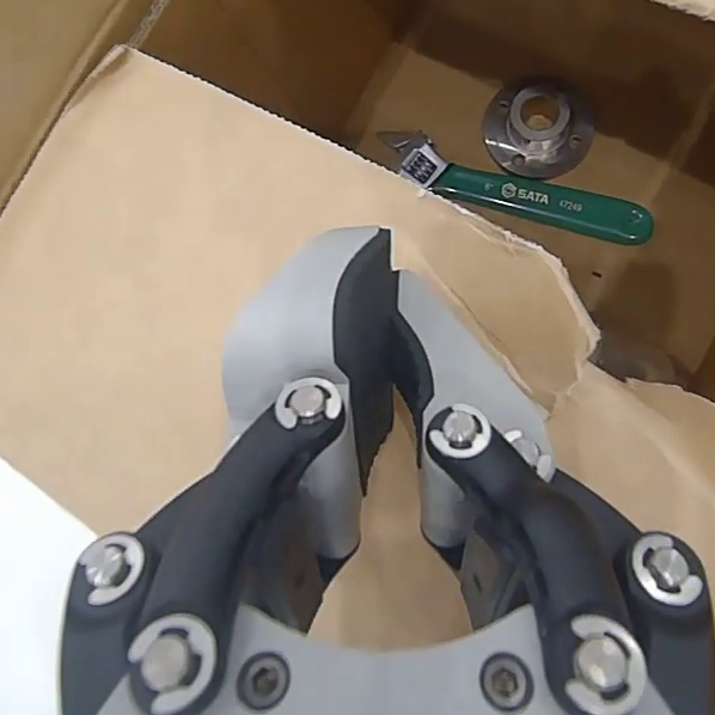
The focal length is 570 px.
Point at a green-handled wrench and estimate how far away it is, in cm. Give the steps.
Location: (539, 196)
Edges: (399, 155), (651, 235)
Apparent span = √((651 − 399)² + (235 − 155)²) = 264 px
Actual span ≈ 13.4 cm
Depth = focal length × actual span ÷ apparent span = 570 × 13.4 ÷ 264 = 28.9 cm
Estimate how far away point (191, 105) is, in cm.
16.3
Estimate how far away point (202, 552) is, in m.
0.071
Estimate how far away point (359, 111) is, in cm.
32.1
